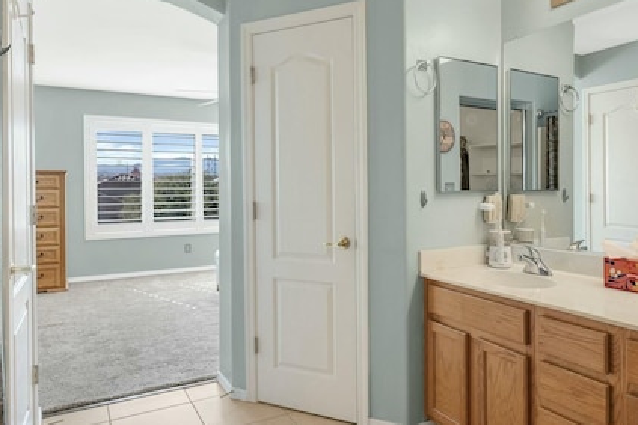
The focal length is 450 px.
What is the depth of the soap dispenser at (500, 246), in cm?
243.0
